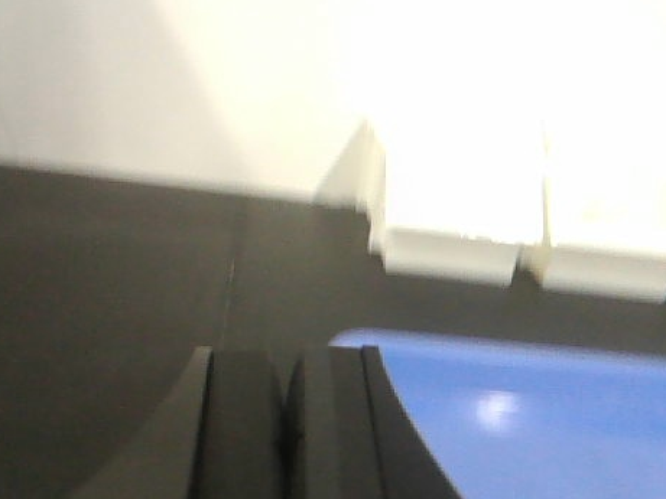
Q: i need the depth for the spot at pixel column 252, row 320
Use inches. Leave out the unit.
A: 22.5
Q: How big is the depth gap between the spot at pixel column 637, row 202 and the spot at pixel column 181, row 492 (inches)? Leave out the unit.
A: 29.4
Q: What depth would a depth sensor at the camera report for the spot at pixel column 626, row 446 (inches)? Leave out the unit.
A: 19.2
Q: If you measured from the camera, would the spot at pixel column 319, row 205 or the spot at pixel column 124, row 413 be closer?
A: spot at pixel column 124, row 413
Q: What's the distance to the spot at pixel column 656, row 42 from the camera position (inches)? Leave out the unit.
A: 34.3
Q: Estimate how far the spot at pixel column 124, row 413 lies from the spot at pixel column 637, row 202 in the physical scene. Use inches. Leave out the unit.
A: 24.6
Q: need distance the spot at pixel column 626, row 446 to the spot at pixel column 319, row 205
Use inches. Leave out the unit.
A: 18.7
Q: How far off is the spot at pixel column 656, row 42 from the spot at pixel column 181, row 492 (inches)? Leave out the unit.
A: 36.5
